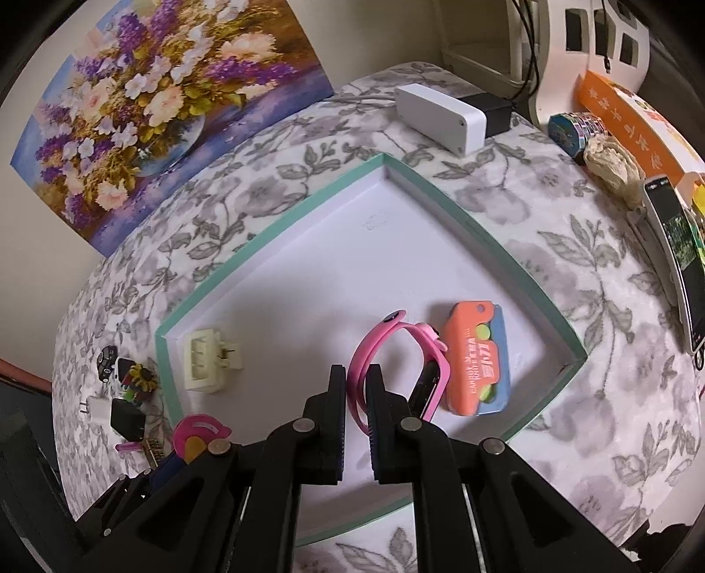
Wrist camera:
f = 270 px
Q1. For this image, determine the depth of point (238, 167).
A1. about 13.1 inches

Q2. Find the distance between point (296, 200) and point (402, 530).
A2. about 12.2 inches

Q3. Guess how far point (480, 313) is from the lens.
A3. about 6.0 inches

